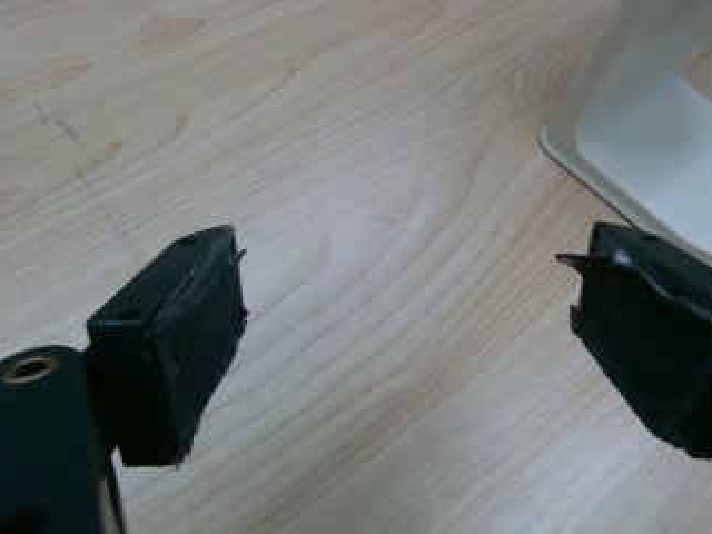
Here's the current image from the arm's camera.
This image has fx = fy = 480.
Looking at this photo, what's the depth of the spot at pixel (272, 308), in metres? 0.190 m
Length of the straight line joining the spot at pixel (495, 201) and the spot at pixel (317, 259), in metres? 0.090 m
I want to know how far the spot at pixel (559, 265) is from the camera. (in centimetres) 21.1 cm
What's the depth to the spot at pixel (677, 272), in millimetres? 79 mm
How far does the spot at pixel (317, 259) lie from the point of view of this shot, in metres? 0.203 m
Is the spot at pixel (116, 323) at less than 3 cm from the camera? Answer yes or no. no
